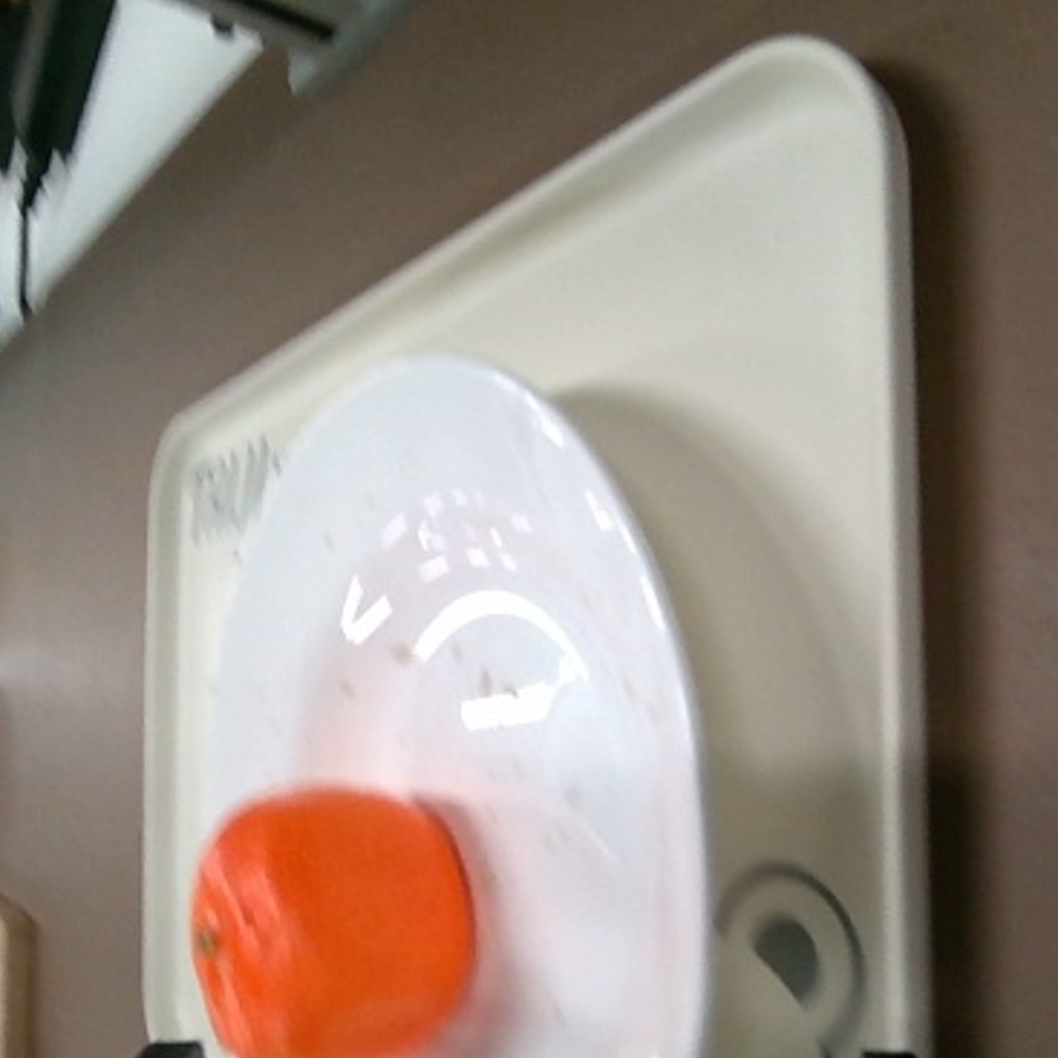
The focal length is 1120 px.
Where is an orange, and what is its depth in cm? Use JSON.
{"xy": [330, 903], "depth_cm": 25.3}
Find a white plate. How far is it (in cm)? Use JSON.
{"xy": [451, 638], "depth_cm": 27.8}
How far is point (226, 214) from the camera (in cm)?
45.7
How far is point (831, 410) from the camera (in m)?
0.207
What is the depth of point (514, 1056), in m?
0.264
